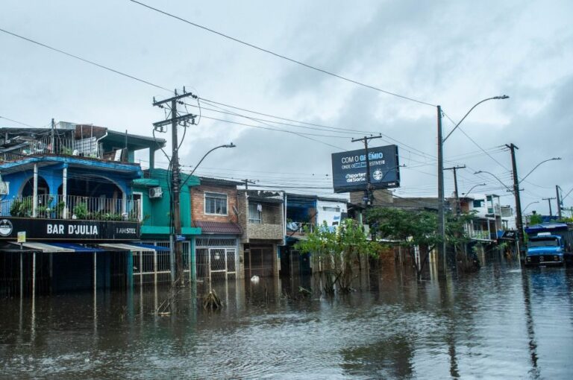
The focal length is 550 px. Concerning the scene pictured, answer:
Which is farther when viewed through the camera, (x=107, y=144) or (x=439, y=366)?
(x=107, y=144)

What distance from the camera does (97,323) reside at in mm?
14508

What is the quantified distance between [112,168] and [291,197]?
17101 millimetres

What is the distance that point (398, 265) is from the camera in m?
54.6

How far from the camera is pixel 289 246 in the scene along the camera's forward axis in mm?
43062

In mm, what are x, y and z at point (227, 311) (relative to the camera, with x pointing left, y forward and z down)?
(1825, 16812, 3753)

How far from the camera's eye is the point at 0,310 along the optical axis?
18594 mm

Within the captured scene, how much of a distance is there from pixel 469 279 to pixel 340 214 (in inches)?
711

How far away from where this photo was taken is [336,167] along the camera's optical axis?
50812 millimetres

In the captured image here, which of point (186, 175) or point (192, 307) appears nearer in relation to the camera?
point (192, 307)

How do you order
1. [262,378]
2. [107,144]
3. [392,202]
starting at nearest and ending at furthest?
[262,378] → [107,144] → [392,202]

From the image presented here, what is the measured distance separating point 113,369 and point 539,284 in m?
19.7

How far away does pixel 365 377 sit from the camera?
24.7 ft

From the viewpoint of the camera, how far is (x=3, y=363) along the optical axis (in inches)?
359

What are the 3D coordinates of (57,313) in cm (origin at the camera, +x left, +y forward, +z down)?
(735, 1750, 395)

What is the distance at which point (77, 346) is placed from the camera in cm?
1079

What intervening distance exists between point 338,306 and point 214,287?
44.6ft

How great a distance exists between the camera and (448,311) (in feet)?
48.6

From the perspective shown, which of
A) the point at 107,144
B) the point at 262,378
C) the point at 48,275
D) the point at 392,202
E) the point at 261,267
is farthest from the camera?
the point at 392,202

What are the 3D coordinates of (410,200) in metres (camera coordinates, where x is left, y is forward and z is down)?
(-15.53, 68.31, 1.26)

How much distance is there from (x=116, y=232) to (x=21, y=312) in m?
10.9

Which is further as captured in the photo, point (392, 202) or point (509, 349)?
point (392, 202)

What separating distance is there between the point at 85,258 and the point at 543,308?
22974mm
